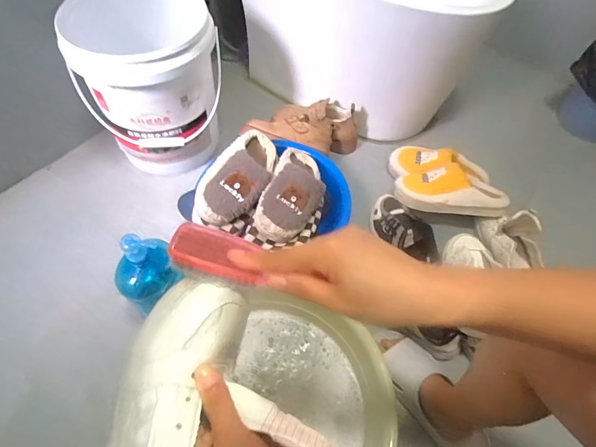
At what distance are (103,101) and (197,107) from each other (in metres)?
0.19

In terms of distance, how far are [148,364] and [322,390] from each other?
425 millimetres

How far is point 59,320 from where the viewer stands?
772 millimetres

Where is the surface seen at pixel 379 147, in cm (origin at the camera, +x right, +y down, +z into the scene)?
(21.8, -20.4, 103.2)

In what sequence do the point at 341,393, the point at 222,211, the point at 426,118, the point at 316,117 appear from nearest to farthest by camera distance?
the point at 341,393 < the point at 222,211 < the point at 316,117 < the point at 426,118

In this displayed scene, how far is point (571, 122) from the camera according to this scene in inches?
47.35

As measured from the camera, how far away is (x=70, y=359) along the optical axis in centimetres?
73.2

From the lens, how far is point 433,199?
2.838 ft

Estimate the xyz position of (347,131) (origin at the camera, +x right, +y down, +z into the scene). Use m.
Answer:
(0.127, -0.236, 0.984)

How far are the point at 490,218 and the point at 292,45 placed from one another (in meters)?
0.65

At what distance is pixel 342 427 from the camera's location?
61.1 cm

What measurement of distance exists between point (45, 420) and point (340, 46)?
3.189ft

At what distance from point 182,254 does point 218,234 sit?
0.121 ft

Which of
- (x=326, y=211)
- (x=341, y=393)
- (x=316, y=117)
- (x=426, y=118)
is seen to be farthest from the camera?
(x=426, y=118)

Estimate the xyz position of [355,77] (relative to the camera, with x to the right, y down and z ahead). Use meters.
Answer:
(0.146, -0.371, 0.973)

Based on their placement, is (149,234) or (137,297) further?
(149,234)

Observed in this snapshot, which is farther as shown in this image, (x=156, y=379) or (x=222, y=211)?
(x=222, y=211)

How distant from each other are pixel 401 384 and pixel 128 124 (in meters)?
0.76

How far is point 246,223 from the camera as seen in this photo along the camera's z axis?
0.79 meters

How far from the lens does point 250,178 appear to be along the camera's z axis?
2.496ft

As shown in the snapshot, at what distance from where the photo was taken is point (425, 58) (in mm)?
913

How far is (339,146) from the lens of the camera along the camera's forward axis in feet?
3.36

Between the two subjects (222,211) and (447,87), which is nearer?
(222,211)
